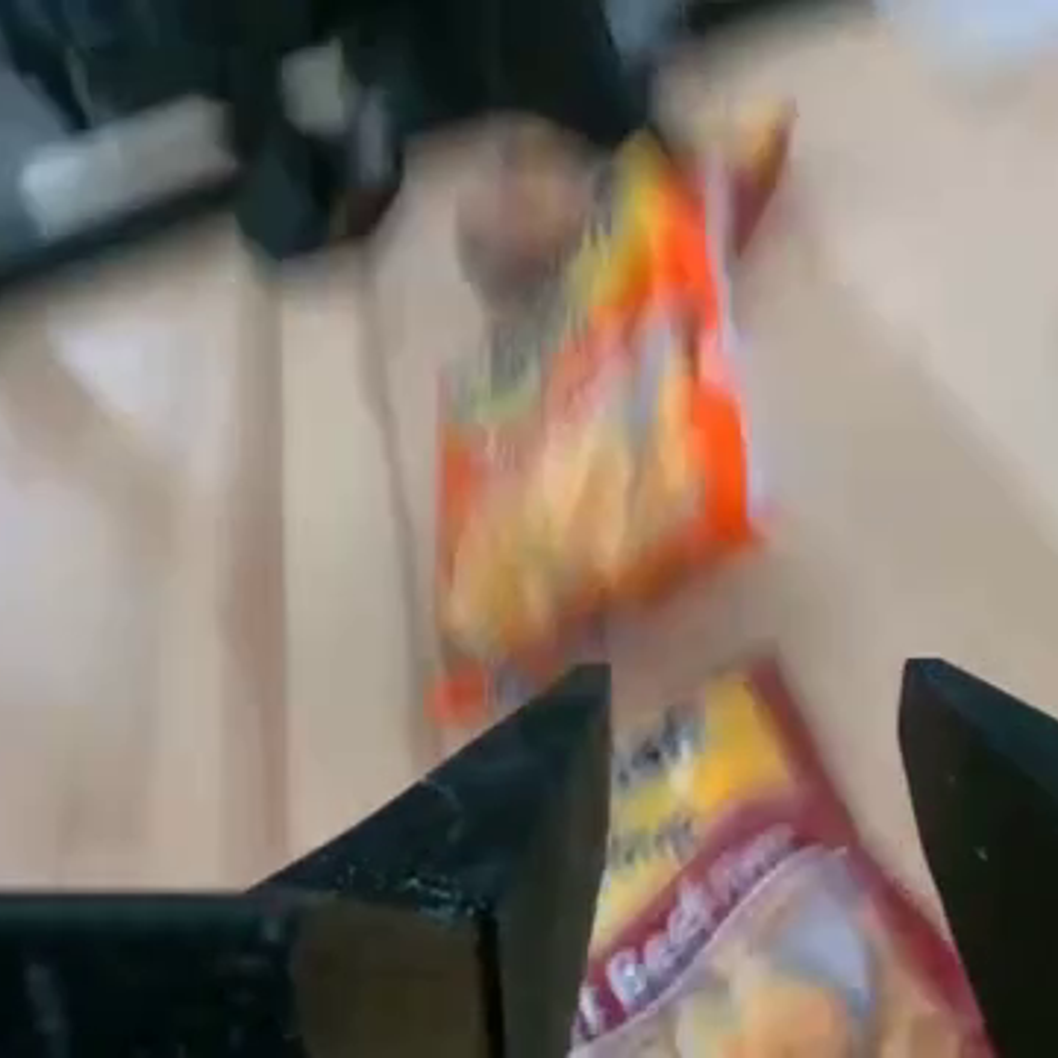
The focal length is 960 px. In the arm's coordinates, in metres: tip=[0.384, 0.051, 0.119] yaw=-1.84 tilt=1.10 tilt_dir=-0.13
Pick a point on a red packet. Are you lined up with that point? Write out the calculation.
Red packet: at (745, 927)
Going straight down, the gripper lands at: (878, 1002)
Offset right in the image ≈ -0.024 m
Offset up in the image ≈ 0.013 m
Image right, in the arm's axes = (cos(yaw), sin(yaw)) = (cos(-1.84), sin(-1.84)) = (-0.266, -0.964)
Image up, in the arm's axes = (-sin(yaw), cos(yaw)) = (0.964, -0.266)
Move = offset right × image right + offset up × image up = -0.024 × (-0.266, -0.964) + 0.013 × (0.964, -0.266) = (0.019, 0.020) m
Target = tip + move = (0.384, 0.051) + (0.019, 0.020) = (0.403, 0.071) m
Length of the move = √(0.019² + 0.020²) = 0.028 m
Lined up (within 0.02 m)? 0.028 ≥ 0.02, so no
